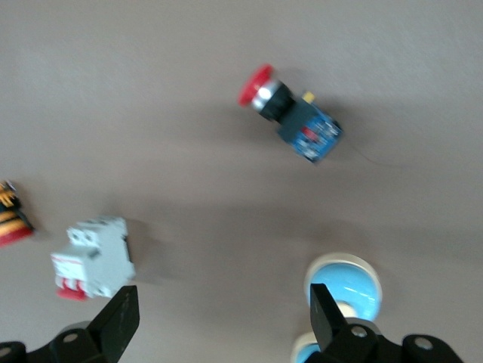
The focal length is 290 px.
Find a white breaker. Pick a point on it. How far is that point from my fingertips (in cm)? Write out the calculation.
Where the fingertips would meet: at (223, 289), depth ~ 16.4 cm
White breaker: at (94, 266), depth ~ 28.9 cm
Forward = object depth - fingertip depth = 28.9 - 16.4 = 12.5 cm
Right of the fingertips ~ -13.7 cm
Down from the fingertips ~ 2.4 cm
Distance = sqrt(forward**2 + right**2 + down**2) = sqrt(12.5**2 + (-13.7)**2 + 2.4**2) = 18.7 cm
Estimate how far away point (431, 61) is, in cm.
20.3
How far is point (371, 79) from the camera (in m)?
0.217
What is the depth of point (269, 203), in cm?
27.0
